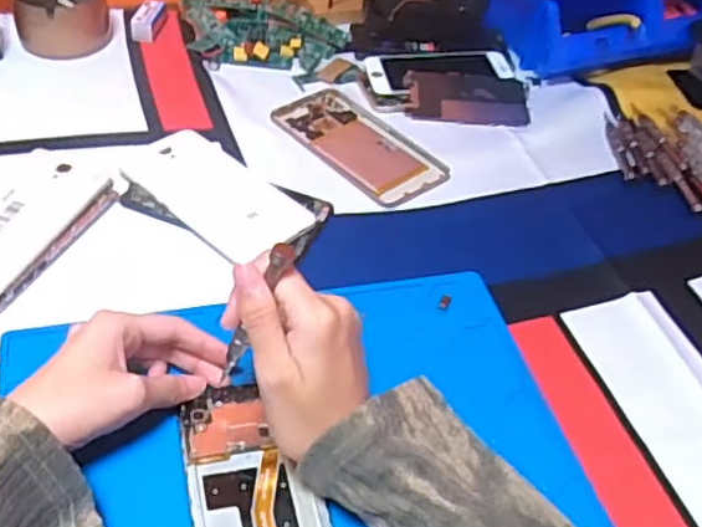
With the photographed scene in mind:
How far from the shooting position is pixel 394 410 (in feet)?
1.293

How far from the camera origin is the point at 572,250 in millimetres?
565

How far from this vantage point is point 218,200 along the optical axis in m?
0.553

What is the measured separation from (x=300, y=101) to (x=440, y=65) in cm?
14.4

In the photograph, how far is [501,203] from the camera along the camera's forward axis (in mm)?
598

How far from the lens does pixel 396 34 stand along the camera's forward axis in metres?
0.737

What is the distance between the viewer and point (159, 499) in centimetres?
38.4

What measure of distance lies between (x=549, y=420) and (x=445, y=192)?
0.216 meters

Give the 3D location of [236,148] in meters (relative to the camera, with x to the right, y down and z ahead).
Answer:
(-0.096, -0.096, 0.621)

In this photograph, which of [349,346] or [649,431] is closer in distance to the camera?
[349,346]

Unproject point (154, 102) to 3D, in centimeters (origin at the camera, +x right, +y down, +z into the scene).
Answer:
(-17.5, -14.3, 65.8)

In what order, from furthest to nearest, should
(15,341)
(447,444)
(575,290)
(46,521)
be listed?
(575,290) > (15,341) > (447,444) > (46,521)

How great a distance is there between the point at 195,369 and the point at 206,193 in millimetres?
166

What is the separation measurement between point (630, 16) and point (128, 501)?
61.5 cm

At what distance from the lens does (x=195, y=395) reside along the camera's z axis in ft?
1.399

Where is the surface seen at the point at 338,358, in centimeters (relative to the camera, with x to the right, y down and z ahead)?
(-0.6, 4.6, 36.3)

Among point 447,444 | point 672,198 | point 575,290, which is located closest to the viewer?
point 447,444

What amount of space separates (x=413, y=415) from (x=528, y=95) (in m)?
0.404

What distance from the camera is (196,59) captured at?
709 mm

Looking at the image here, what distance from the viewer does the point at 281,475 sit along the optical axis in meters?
0.403

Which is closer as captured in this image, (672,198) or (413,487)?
(413,487)

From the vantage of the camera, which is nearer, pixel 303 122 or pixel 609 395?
pixel 609 395

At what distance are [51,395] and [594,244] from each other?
40.1 centimetres
